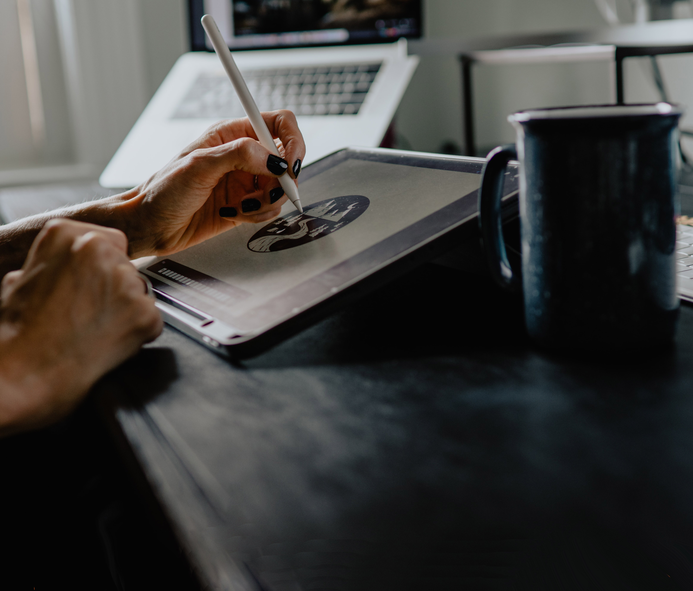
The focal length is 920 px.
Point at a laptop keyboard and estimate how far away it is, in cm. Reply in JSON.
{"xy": [282, 91], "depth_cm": 107.3}
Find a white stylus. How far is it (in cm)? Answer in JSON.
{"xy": [248, 103], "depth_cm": 61.4}
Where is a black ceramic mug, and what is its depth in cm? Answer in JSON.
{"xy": [591, 223], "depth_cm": 43.6}
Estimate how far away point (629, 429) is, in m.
0.402
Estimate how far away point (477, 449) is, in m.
0.397
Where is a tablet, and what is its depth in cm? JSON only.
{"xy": [317, 248], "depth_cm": 54.8}
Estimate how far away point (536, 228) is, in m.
0.450
